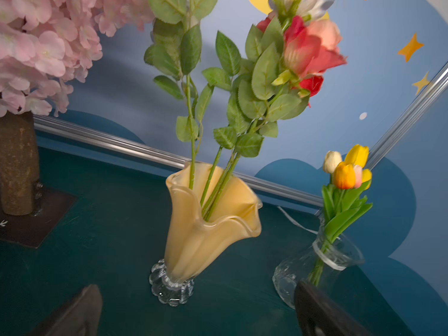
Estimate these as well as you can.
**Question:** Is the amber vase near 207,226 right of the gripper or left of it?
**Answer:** right

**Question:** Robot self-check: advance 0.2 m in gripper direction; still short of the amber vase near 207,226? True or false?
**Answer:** false

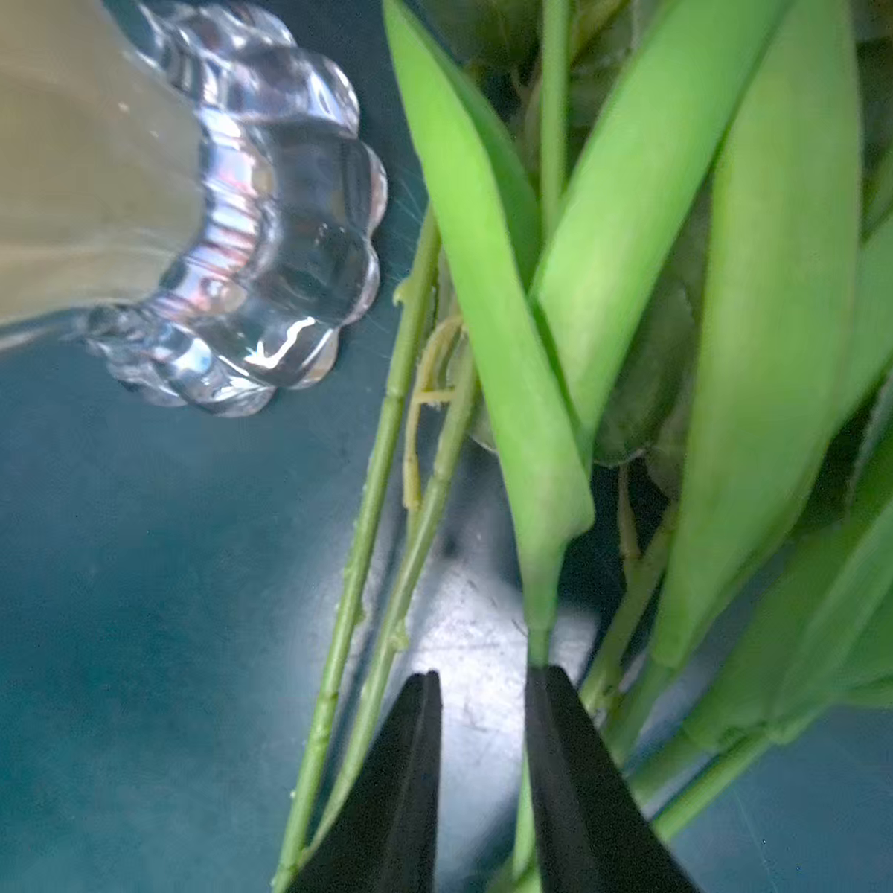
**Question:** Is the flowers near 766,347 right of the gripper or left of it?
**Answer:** right

